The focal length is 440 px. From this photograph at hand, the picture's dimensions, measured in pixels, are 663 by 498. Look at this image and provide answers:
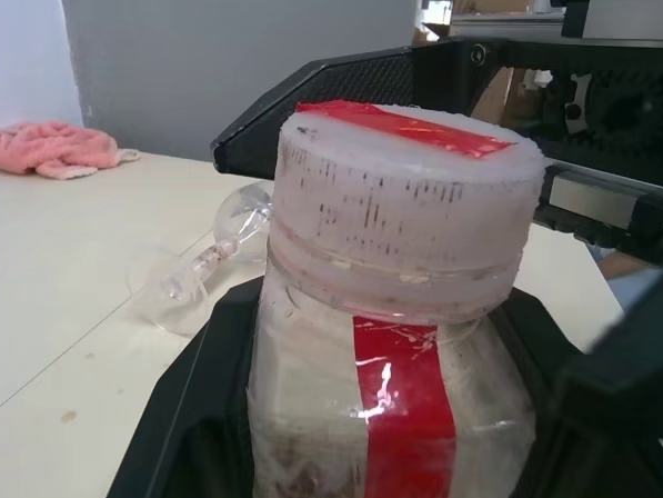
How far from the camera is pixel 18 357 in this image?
278 millimetres

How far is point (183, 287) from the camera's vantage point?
339 mm

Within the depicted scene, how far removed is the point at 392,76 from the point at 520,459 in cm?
7.9

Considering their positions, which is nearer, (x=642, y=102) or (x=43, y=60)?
(x=642, y=102)

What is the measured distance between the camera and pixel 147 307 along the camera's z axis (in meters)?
0.331

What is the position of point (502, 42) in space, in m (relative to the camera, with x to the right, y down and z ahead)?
(0.040, -0.049, 0.104)

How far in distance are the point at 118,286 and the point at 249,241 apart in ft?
0.363

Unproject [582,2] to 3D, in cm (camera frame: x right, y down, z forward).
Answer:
(5.3, -5.2, 9.2)

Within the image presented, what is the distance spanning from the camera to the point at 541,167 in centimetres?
6.1

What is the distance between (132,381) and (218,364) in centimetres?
23.6

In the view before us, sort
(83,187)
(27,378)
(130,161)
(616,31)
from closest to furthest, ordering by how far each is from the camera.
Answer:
(616,31), (27,378), (83,187), (130,161)

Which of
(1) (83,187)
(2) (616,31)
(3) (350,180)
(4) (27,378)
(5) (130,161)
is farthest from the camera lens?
(5) (130,161)

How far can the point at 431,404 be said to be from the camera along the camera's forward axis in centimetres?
5.9

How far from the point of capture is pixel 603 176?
0.301 ft

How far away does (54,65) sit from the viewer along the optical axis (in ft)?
2.363

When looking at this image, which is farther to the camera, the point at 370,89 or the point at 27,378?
the point at 27,378

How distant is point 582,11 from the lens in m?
0.092

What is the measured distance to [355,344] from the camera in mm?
63

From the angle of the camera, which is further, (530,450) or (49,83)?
(49,83)

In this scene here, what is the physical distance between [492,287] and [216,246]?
307 mm

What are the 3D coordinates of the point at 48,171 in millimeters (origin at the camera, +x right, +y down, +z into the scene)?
(-372, -101, 571)

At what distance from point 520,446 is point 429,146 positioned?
44mm

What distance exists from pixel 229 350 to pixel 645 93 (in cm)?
9.2
